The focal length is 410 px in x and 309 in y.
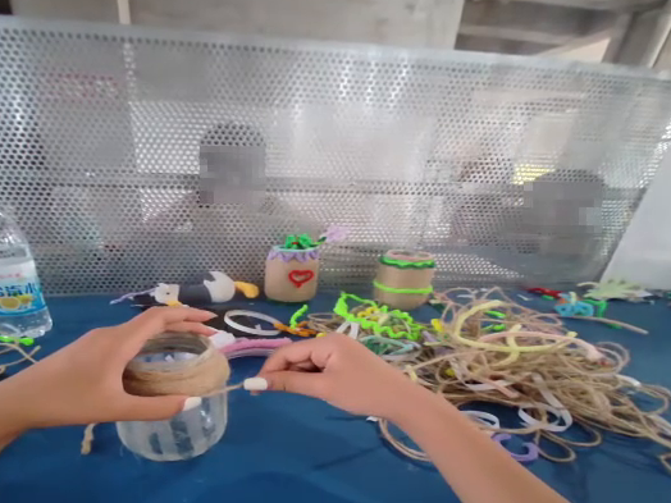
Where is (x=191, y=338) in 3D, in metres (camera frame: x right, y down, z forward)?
(-0.111, 0.087, 0.292)

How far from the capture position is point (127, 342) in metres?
0.221

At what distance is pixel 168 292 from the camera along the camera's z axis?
2.092 feet

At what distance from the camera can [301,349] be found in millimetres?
271

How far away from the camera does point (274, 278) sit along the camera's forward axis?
691mm

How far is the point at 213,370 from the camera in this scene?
0.258 m

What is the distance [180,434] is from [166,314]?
114 millimetres

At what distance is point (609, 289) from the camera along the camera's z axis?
97.3 cm

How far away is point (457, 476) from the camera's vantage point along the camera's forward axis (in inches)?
9.17

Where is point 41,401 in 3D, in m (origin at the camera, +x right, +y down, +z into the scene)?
(-0.156, 0.102, 0.178)

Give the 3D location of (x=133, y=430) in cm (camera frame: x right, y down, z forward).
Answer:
(-14.3, 16.7, 24.4)

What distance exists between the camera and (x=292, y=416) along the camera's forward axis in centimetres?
33.0

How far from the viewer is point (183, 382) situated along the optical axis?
235 millimetres
